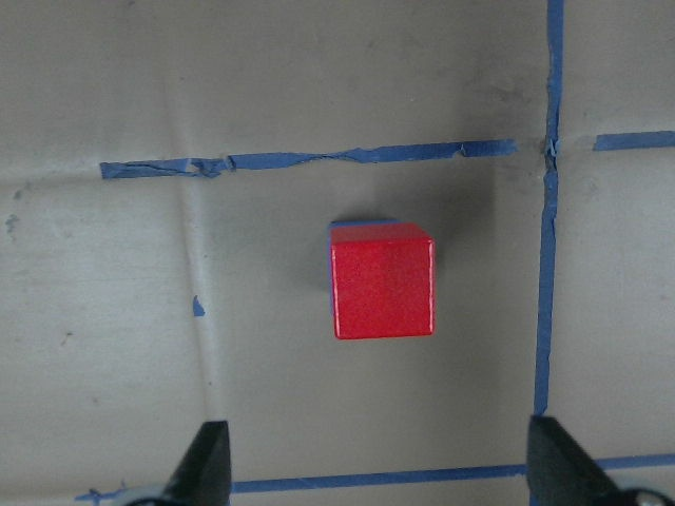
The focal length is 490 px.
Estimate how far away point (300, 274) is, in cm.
35.0
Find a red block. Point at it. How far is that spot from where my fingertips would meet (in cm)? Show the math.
Where the fingertips would meet: at (375, 429), depth ≈ 16.0 cm
Red block: at (382, 284), depth ≈ 25.5 cm
Forward = object depth − fingertip depth = 25.5 − 16.0 = 9.5 cm
Right of the fingertips ≈ 1.0 cm
Down from the fingertips ≈ -4.2 cm
Straight-line distance = √(forward² + right² + down²) = √(9.5² + 1.0² + (-4.2)²) = 10.4 cm
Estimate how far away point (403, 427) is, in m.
0.379
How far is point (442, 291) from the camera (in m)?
0.354
